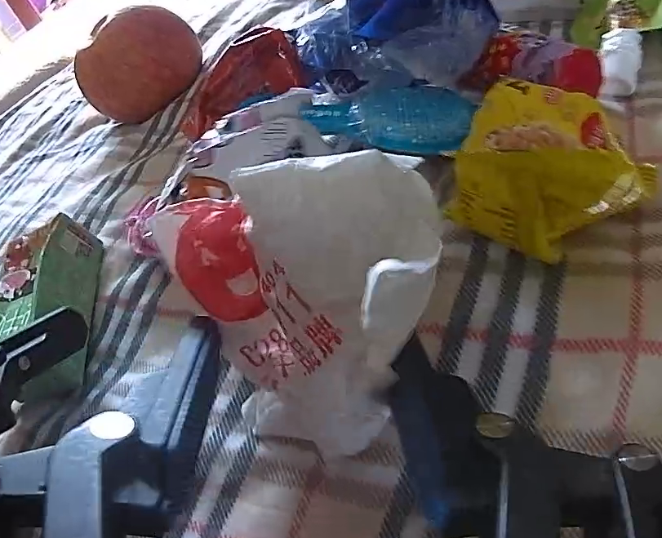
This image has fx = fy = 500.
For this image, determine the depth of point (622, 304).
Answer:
12.7 centimetres
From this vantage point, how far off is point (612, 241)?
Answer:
14.0 centimetres
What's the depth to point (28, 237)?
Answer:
22.3 centimetres
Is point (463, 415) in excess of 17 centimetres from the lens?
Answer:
No
